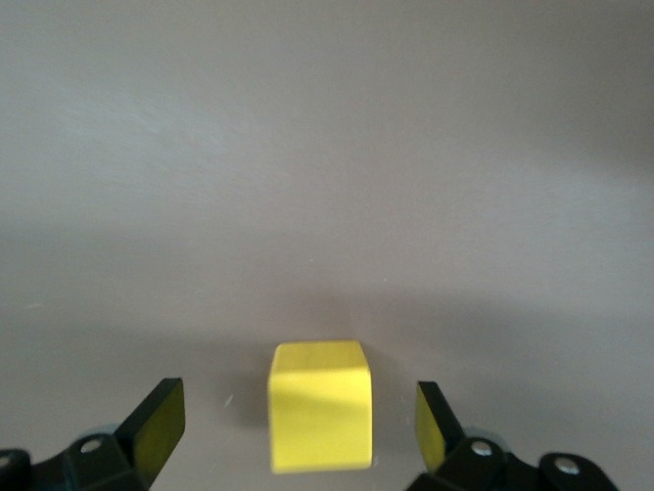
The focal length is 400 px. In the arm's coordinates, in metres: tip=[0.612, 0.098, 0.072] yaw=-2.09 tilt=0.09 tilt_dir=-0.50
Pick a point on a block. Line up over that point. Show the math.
Block: pixel (319, 404)
Going straight down, the gripper lands at: (307, 364)
Gap right in the image ≈ 0.006 m
Gap up in the image ≈ -0.017 m
Image right, in the arm's axes = (cos(yaw), sin(yaw)) = (cos(-2.09), sin(-2.09)) = (-0.496, -0.868)
Image up, in the arm's axes = (-sin(yaw), cos(yaw)) = (0.868, -0.496)
Move = gap right * image right + gap up * image up = 0.006 * (-0.496, -0.868) + (-0.017) * (0.868, -0.496) = (-0.018, 0.003) m
Target = tip + move = (0.612, 0.098) + (-0.018, 0.003) = (0.594, 0.101) m
Length of the move = sqrt((-0.018)^2 + 0.003^2) = 0.018 m
Lined up to begin with (within 0.02 m)? 0.018 < 0.02, so yes
